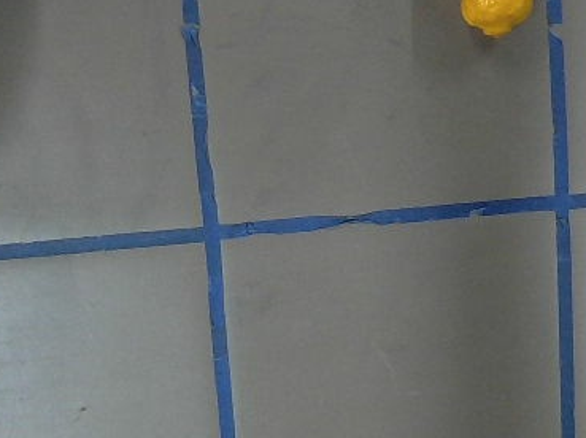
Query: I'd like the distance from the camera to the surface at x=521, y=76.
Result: Approx. 0.480 meters.
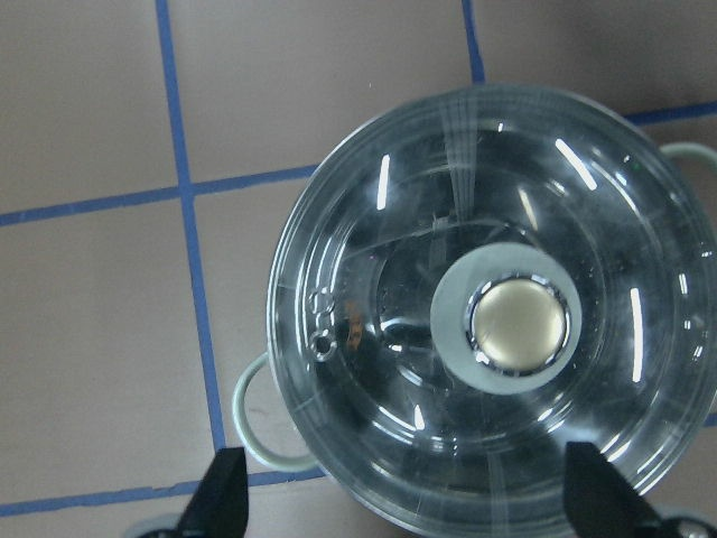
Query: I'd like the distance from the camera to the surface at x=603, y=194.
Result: Approx. 0.296 meters.
